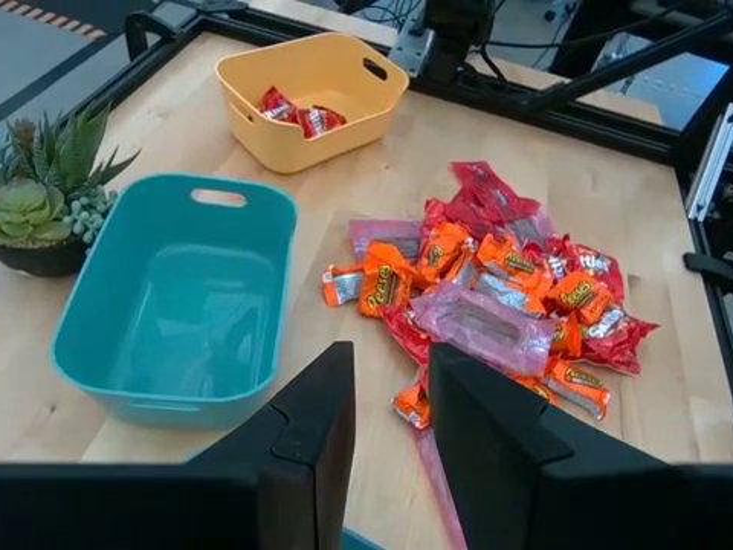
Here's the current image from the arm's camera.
Estimate how far the orange wrapper at <571, 382> sits to the left or right of the gripper tips. Use inches. Roughly is fine. right 7 inches
In this image, is the orange candy at <579, 295> less than 10 inches from the tips of the fingers? Return a boolean. false
How much do I need to move up or down, in my own frame, to center the gripper on the orange wrapper at <571, 382> in inches? Roughly is fine. down 7 inches
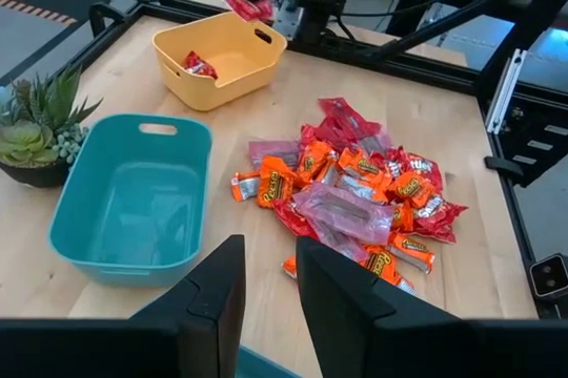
In this image, is the orange wrapper at <278, 176> less than 7 inches from the tips of the fingers? Return a boolean. false
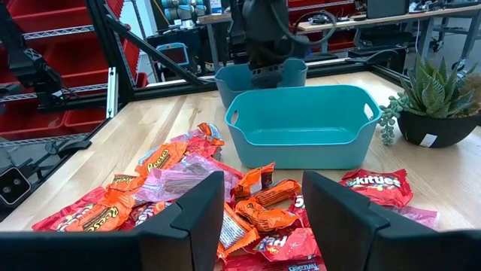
In this image, is the candy at <271, 219> less than 9 inches from the tips of the fingers? Return a boolean. true
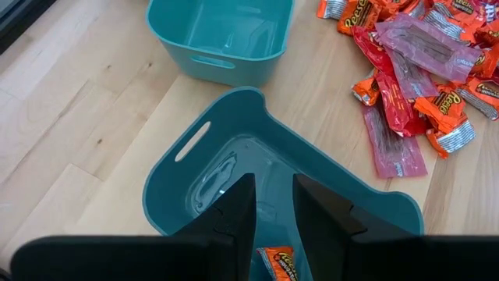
In this image, is the dark teal plastic bin at <222, 36> less than 21 inches from the tips of the fingers? Return a boolean. true
